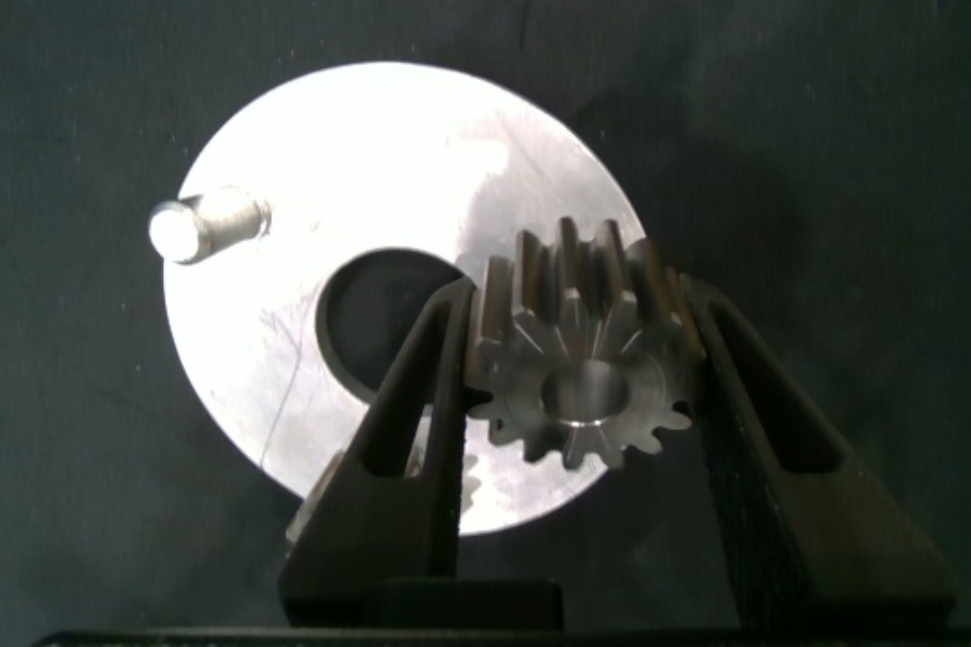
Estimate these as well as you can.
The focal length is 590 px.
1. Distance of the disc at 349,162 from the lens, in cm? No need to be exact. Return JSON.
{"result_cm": 14}
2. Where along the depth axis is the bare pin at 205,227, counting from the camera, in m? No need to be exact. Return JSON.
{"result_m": 0.13}
